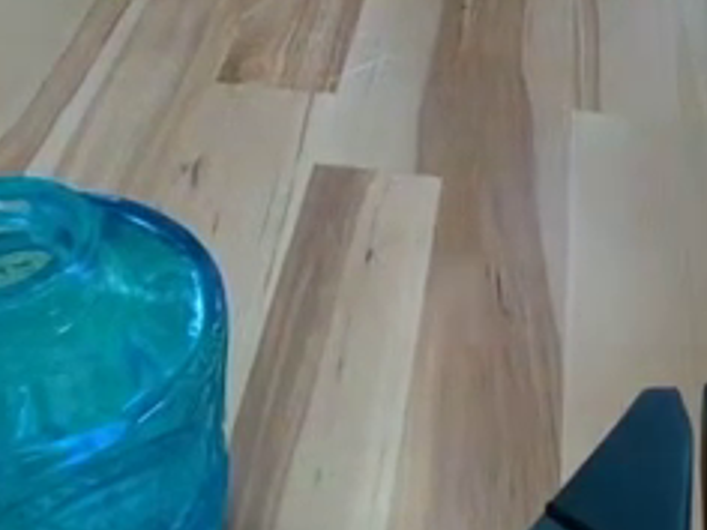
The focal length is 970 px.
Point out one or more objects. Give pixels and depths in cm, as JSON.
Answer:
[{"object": "blue vase", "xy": [16, 381], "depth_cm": 19.0}]

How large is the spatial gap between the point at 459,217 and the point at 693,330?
8.8cm

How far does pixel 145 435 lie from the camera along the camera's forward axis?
19.4 cm

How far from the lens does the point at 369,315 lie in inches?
11.91

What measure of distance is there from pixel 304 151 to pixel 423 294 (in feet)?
0.261

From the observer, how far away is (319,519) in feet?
0.840

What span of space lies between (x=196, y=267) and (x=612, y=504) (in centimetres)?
14.7

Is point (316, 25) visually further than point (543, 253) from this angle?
Yes

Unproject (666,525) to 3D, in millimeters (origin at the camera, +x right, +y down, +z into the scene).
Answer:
(23, 19, 68)

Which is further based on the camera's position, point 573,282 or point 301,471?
point 573,282

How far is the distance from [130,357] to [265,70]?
217 mm

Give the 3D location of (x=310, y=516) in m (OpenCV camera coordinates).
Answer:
(-0.010, 0.064, 0.257)

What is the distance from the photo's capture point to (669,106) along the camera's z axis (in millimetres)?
371

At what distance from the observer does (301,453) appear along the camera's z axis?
0.886 feet

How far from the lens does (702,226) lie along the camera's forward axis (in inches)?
12.79

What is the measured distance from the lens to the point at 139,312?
7.83 inches

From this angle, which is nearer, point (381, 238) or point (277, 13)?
point (381, 238)

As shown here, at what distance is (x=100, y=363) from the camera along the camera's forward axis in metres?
0.192
